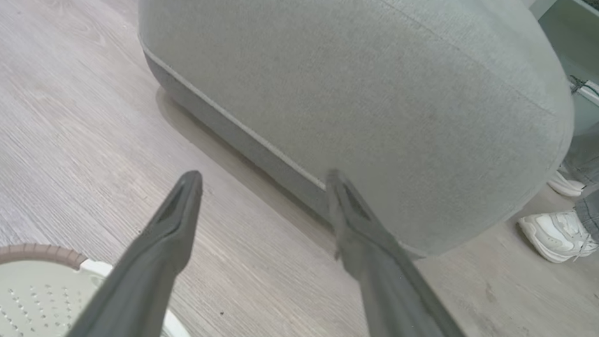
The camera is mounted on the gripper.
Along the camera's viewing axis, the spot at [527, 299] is 26 inches out.
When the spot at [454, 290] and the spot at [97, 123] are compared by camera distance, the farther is the spot at [454, 290].
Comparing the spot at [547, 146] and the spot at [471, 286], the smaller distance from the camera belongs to the spot at [547, 146].
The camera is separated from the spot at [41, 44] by 20 inches.
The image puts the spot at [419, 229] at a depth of 16 inches.
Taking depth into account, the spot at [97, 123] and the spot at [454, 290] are 27 inches apart.
